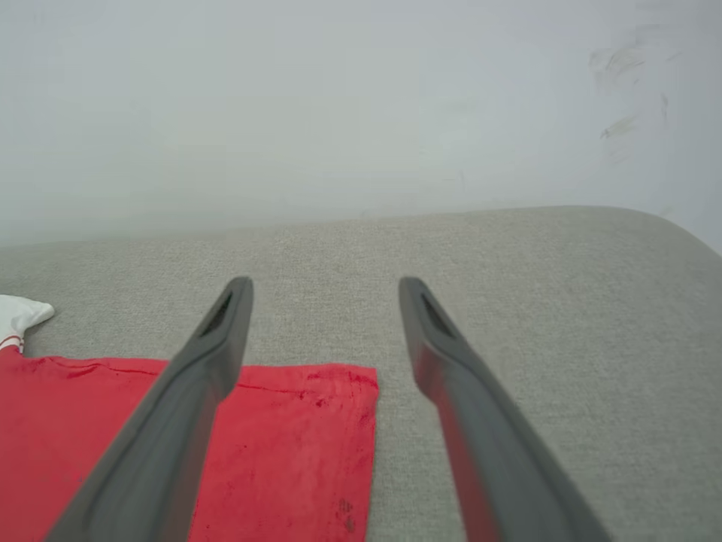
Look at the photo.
**Question:** Along the viewing direction, how far away is pixel (370, 337) in cm?
**Answer:** The camera is 27.0 cm from pixel (370, 337).

**Question:** Distance of pixel (422, 479) from the lens in cm?
**Answer:** Pixel (422, 479) sits about 19.6 cm away.

**Question:** Relative to the camera, is pixel (145, 278) nearer than pixel (569, 439)? Write 1 for yes and 0 for no.
**Answer:** 0

**Question:** Where along the depth axis is pixel (666, 400), counting from the camera in cm?
**Answer:** It's about 23.0 cm away.

**Question:** I need to know which is nearer the camera, pixel (596, 436) or pixel (25, 22).
**Answer:** That would be pixel (596, 436).

**Question:** Distance between pixel (569, 439) and pixel (422, 479) please
(Unit: cm)
**Answer:** 8.6 cm

